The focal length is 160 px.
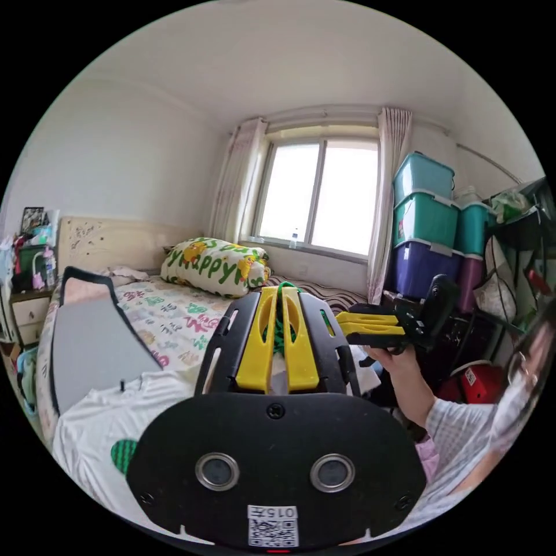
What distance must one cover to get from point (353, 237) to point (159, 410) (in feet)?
5.763

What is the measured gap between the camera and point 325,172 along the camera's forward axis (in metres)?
1.469

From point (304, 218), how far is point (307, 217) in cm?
3.5

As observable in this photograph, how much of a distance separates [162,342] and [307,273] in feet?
4.039

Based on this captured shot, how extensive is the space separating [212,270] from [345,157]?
1.754 meters

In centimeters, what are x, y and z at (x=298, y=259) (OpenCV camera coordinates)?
(16.4, -24.2, 149.3)

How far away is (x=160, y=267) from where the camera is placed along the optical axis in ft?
4.790

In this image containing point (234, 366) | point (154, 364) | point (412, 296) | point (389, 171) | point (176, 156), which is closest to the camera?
point (234, 366)

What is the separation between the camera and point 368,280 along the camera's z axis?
1.218 m

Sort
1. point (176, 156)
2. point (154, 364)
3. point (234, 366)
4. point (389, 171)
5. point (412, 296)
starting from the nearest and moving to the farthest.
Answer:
point (234, 366) → point (154, 364) → point (412, 296) → point (389, 171) → point (176, 156)

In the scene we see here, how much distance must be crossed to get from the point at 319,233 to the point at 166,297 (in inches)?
58.28

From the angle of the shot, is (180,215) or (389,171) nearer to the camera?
(389,171)

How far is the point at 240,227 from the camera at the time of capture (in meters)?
1.710

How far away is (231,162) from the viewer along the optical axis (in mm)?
1603

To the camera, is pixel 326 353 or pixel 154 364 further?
pixel 154 364

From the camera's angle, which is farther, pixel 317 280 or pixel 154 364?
pixel 317 280

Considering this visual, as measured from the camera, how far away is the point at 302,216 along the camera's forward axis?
1646 millimetres

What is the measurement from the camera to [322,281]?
4.687ft

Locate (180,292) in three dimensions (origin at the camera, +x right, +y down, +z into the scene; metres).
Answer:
(-0.782, 0.053, 1.143)

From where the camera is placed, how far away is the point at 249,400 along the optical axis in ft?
0.160

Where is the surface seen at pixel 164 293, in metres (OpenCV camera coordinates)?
(-0.850, 0.062, 1.021)

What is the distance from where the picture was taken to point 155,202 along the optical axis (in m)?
1.352

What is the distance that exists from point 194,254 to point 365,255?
1.532 meters
